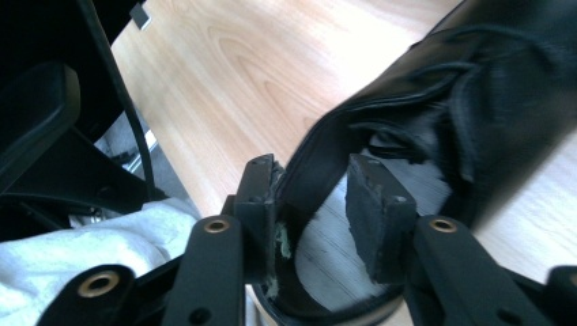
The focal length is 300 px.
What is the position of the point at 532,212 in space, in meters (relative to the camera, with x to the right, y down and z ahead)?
(0.139, 0.028, 0.166)

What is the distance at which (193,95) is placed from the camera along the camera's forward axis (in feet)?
1.026

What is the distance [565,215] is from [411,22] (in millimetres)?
162

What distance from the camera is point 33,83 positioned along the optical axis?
0.920 ft

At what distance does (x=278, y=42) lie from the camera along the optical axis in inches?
11.03

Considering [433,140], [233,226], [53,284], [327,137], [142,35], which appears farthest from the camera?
[142,35]

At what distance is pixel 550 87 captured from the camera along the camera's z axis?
110 millimetres

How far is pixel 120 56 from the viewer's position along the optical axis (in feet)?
1.301

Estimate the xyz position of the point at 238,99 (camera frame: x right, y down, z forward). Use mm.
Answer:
(-47, -60, 284)

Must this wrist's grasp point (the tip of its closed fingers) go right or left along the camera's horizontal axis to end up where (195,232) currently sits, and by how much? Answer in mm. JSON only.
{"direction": "left", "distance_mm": 30}

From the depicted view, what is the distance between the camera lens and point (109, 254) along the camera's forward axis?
0.859ft

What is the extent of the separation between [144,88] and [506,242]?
376 millimetres

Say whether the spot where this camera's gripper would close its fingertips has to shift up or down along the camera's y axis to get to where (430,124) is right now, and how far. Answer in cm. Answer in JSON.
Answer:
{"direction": "up", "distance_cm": 2.1}

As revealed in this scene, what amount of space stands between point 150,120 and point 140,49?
112mm

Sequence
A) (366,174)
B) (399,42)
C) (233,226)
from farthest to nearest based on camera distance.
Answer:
(399,42) → (366,174) → (233,226)

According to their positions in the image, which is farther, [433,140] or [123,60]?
[123,60]

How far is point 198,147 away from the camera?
0.292m

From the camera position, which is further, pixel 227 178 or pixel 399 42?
pixel 227 178

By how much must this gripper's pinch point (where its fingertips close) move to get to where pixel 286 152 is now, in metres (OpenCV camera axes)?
(-0.010, -0.015, 0.134)

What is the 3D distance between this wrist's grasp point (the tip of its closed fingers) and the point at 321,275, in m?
0.122

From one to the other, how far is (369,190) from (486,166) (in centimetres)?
5.4

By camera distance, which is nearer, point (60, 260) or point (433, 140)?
point (433, 140)

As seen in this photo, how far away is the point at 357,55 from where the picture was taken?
24.0 centimetres

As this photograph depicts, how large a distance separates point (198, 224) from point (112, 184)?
39.3 cm

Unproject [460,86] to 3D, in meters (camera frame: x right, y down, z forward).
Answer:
(0.063, -0.028, 0.107)

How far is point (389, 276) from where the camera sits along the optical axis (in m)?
0.080

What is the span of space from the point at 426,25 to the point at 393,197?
0.655 ft
